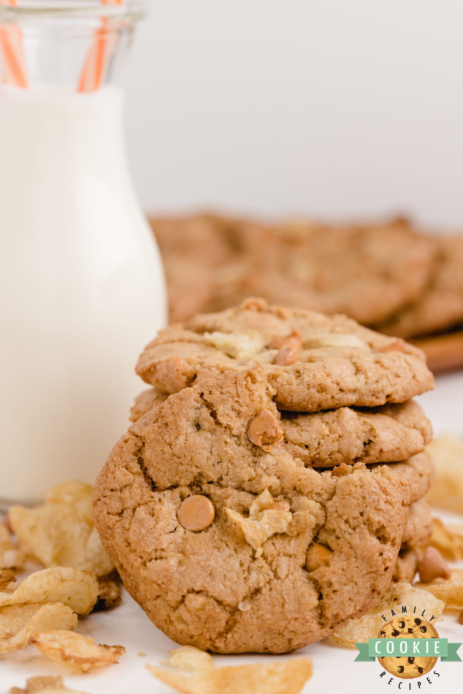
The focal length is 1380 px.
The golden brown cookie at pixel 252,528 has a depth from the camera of 33 centimeters.
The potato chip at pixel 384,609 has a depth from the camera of 35 centimeters.
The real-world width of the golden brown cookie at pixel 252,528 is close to 7 centimeters.
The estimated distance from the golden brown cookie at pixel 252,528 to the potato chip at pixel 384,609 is 4 centimeters.
